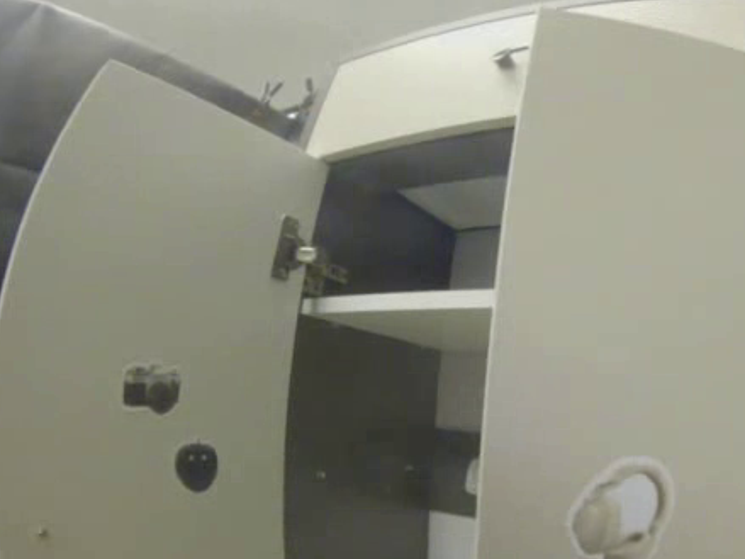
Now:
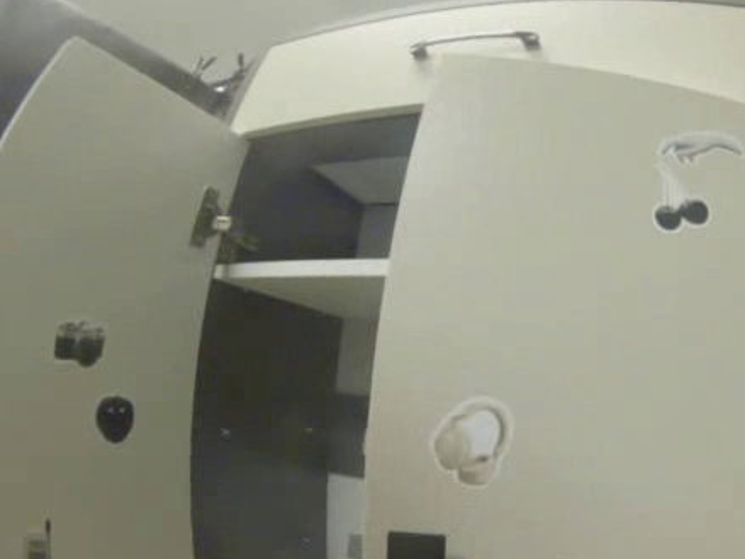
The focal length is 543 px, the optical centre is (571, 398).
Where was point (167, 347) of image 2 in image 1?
[252, 389]
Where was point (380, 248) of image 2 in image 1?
[482, 276]
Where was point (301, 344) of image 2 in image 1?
[397, 378]
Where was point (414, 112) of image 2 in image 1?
[507, 126]
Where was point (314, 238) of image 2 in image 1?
[406, 267]
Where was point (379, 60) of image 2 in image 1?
[460, 72]
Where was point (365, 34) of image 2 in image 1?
[439, 46]
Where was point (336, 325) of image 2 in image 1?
[435, 357]
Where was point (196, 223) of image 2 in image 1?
[276, 255]
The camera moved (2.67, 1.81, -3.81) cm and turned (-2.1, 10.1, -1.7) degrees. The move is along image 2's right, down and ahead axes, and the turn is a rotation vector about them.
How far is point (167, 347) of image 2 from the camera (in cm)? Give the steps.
Match in image 1: (252, 389)
Lens distortion: too large to triangulate
Estimated depth ≈ 36.8 cm
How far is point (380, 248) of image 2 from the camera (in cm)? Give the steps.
Match in image 1: (482, 276)
Lens distortion: too large to triangulate
Estimated depth ≈ 66.5 cm
